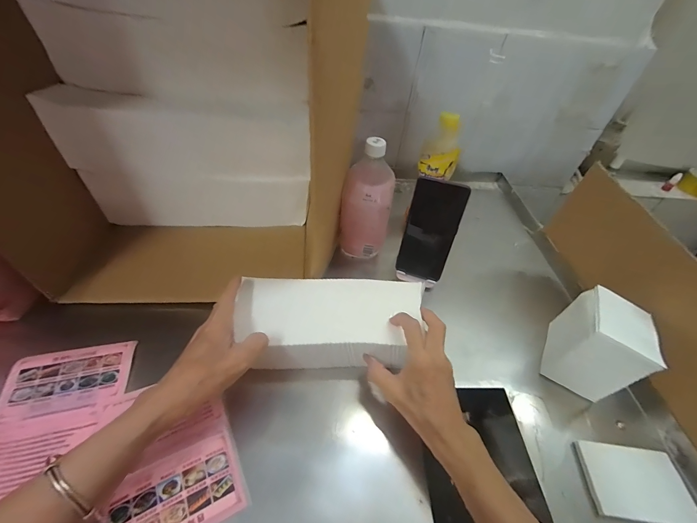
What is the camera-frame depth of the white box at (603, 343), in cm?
38.8
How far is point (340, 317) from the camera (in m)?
0.370
